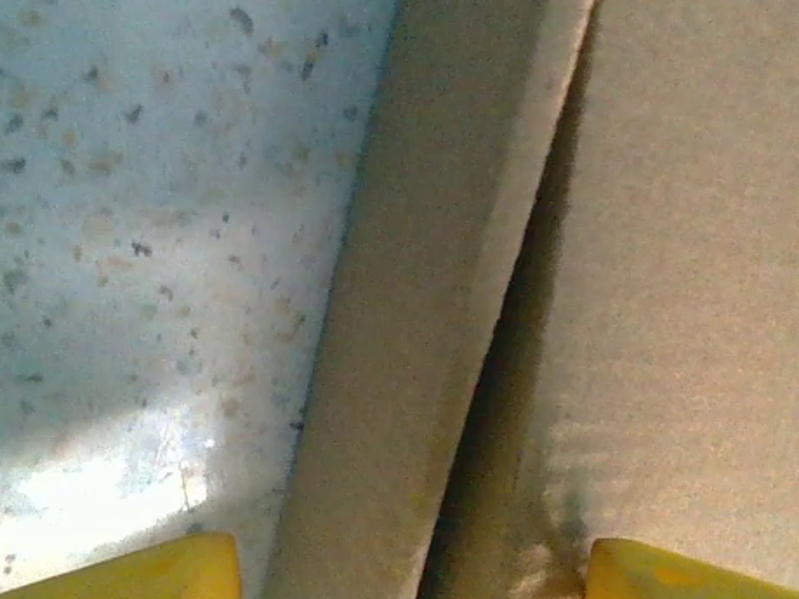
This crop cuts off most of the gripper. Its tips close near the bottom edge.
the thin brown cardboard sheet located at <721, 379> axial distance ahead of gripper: 2.5 centimetres
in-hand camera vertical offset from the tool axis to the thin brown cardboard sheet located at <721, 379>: 1.6 centimetres up
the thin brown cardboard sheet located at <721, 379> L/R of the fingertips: Right
